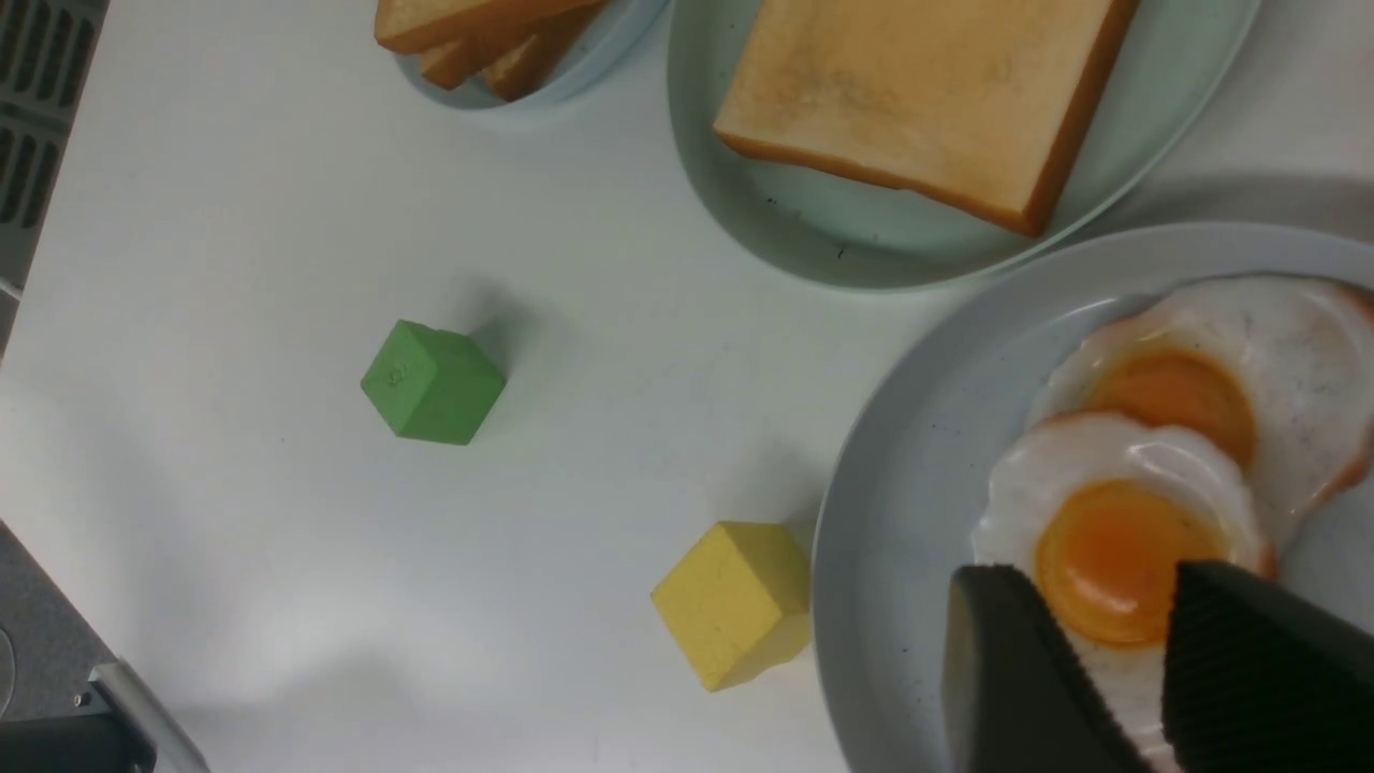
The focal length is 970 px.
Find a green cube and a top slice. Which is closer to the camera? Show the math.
Green cube: at (432, 382), depth ≈ 37.0 cm
Top slice: at (918, 95), depth ≈ 28.2 cm
Depths: 28.2 < 37.0
Closer to the camera: top slice
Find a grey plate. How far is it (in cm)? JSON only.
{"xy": [937, 427], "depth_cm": 28.0}
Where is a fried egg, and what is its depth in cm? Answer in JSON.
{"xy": [1238, 363], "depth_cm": 23.2}
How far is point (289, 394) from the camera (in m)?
0.49
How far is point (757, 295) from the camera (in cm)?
33.0
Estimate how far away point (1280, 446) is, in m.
0.23
